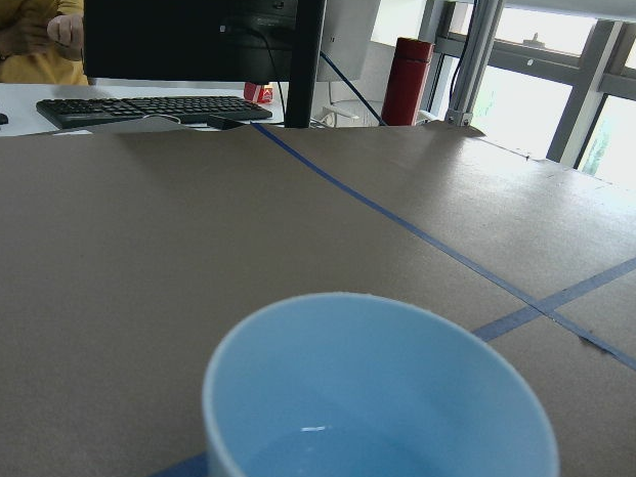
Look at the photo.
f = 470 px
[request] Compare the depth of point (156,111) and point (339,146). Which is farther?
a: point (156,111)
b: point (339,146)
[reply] a
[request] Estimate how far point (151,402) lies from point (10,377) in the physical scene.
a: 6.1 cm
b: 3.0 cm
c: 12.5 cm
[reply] a
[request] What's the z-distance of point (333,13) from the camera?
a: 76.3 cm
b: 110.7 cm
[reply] a
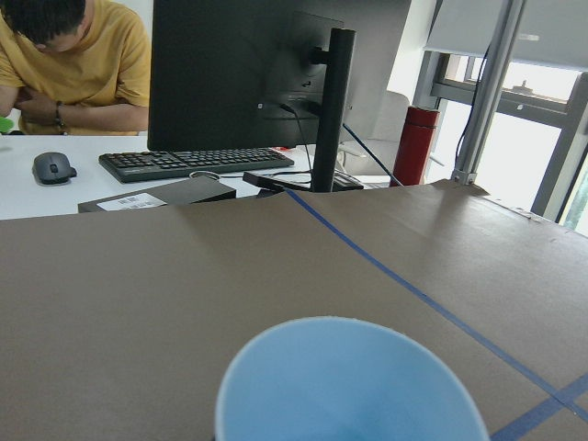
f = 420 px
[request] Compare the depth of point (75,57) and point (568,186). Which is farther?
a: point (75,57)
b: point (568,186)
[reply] b
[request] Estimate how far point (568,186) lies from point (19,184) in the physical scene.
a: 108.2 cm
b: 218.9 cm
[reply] b
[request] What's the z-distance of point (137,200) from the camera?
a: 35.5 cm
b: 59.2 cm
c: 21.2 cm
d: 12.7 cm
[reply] b
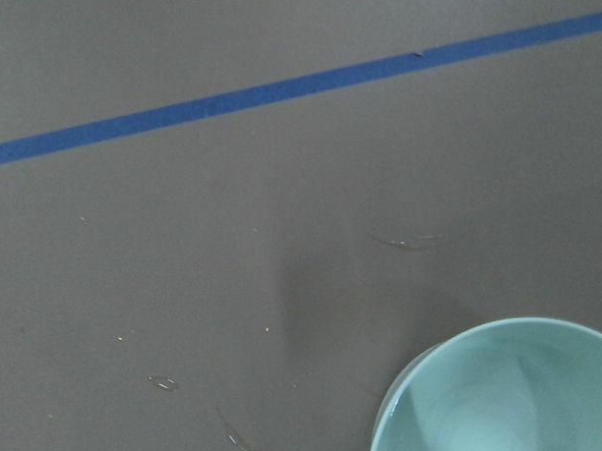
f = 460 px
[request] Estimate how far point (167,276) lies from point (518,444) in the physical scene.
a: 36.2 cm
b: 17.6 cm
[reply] b
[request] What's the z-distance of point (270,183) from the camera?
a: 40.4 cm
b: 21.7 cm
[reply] b
